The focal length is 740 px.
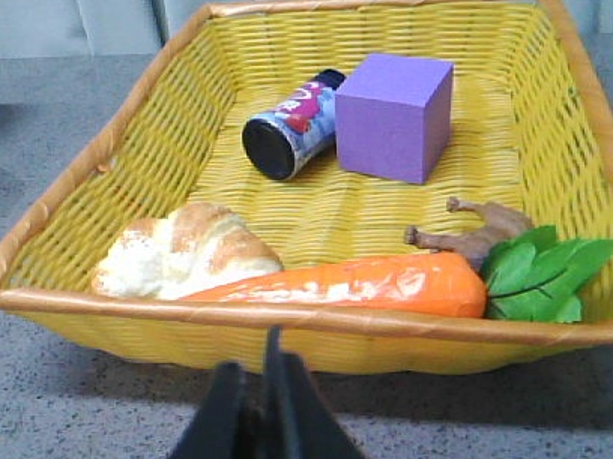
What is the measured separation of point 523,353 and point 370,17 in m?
0.368

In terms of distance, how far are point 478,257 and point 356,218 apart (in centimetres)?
12.7

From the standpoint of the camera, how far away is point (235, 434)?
0.089 m

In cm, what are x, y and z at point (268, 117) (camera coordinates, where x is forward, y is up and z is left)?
(47.9, 7.3, 2.5)

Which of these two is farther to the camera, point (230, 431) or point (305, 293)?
point (305, 293)

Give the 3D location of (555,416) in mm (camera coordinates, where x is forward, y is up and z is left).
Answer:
(326, -79, -104)

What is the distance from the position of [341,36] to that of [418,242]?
28.1 cm

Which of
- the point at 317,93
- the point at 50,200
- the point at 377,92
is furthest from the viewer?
the point at 317,93

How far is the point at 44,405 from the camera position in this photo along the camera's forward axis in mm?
348

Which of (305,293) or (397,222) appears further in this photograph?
(397,222)

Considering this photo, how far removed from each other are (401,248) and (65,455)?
0.210 m

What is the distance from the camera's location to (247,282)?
1.064 feet

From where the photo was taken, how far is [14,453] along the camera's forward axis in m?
0.323

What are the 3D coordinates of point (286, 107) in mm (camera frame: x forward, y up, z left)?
(490, 81, 13)

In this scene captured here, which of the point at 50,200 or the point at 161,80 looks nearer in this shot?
the point at 50,200

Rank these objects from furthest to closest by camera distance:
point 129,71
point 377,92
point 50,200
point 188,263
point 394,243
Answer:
point 129,71, point 377,92, point 394,243, point 50,200, point 188,263

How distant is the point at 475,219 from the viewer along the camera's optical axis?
0.443 meters

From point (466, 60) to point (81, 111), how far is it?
0.338m

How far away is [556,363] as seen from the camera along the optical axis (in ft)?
1.156

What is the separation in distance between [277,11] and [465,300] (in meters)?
0.366

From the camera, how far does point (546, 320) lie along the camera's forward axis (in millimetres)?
297

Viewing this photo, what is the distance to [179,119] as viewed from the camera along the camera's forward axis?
52.8cm

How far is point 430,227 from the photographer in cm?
44.3
